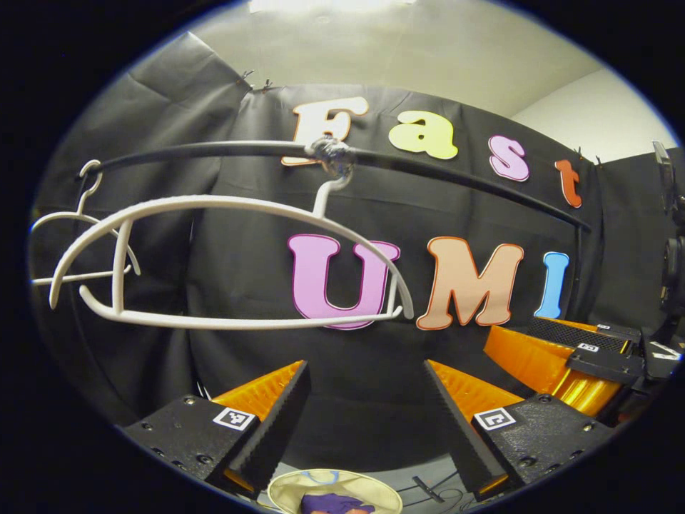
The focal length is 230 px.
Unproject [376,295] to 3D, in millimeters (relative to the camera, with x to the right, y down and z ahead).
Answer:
(82, 106, 543)

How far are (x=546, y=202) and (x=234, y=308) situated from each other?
1.055 meters

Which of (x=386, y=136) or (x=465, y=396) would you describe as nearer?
(x=465, y=396)

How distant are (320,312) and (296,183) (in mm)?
389

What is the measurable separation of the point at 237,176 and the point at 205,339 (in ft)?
1.845

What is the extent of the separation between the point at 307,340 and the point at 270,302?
0.149 m

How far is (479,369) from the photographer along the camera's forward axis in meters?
0.512

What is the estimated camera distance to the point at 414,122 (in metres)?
0.575

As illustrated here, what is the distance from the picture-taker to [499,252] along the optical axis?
49.9cm

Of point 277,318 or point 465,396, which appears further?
point 277,318

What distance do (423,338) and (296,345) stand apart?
1.087ft

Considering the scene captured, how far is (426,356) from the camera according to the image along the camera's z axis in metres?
0.526

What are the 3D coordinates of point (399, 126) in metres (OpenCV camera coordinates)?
(0.161, -0.451, 0.572)

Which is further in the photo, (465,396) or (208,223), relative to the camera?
(208,223)

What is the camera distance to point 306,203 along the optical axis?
1.874 feet

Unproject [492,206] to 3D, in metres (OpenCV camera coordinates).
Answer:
(0.404, -0.160, 0.510)

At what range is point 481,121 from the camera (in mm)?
558

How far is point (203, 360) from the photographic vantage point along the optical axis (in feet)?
1.812

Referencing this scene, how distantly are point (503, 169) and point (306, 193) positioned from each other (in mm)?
613

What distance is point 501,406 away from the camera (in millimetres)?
64

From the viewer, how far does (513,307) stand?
49.6cm
